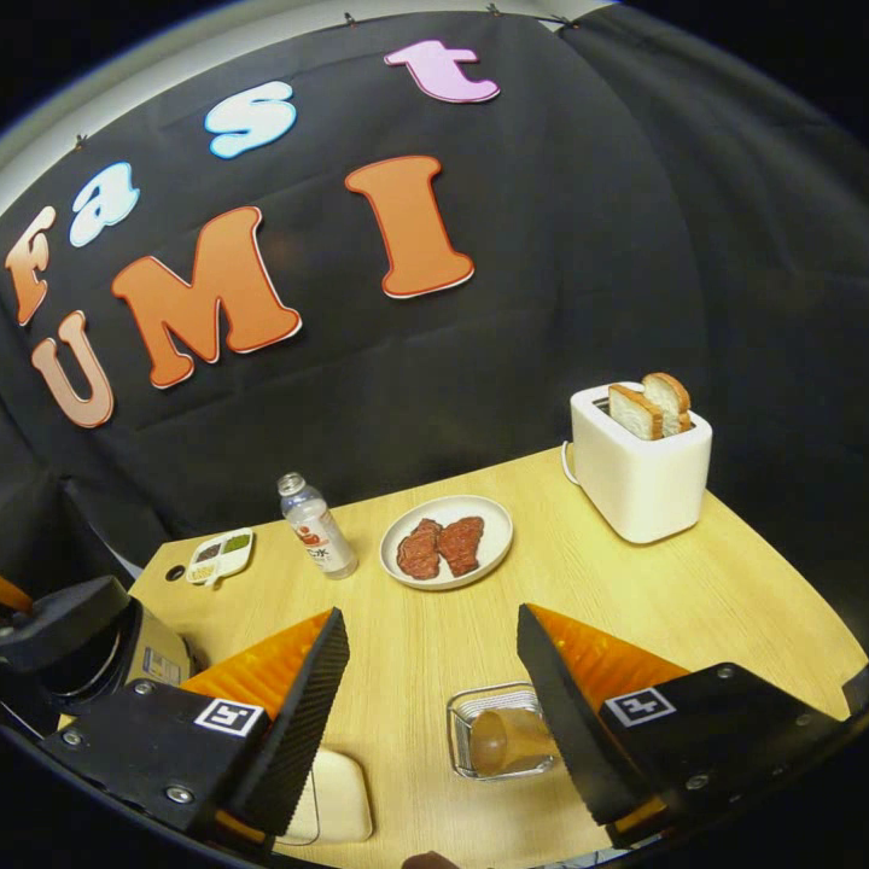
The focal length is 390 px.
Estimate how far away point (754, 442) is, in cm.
55.7
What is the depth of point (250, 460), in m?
0.746
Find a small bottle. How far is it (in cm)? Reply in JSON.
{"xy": [303, 505], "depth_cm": 49.2}
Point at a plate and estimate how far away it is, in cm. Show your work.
Pixel: (448, 508)
Edges: (382, 565), (510, 522)
Apparent size = √((510 - 382)² + (565 - 522)²) = 135 px
Real size ≈ 19.7 cm
Distance from the camera = focal length · real size / apparent size = 390 · 19.7 / 135 = 56.9 cm
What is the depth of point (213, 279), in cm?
56.5
